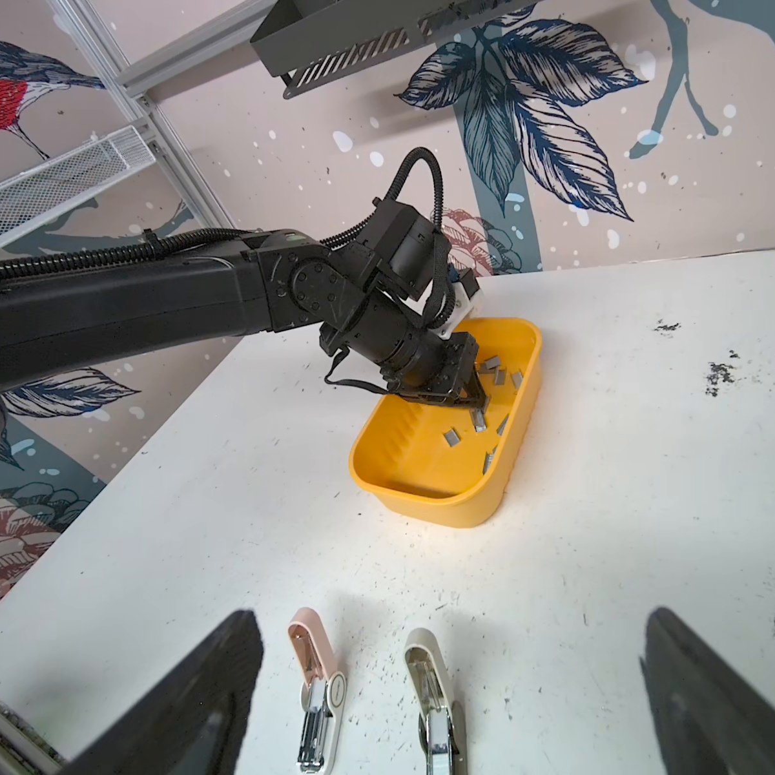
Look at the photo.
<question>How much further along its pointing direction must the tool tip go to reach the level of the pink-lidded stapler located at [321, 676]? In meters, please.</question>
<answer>0.150 m</answer>
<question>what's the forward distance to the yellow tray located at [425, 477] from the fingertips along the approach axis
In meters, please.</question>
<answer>0.324 m</answer>
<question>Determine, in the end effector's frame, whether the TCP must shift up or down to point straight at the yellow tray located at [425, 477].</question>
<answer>Down</answer>
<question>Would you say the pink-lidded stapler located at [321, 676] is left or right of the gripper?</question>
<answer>Left</answer>
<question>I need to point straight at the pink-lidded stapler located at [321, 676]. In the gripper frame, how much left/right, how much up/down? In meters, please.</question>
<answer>Left: 0.101 m, down: 0.267 m</answer>
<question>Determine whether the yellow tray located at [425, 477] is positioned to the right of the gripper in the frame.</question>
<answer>No</answer>
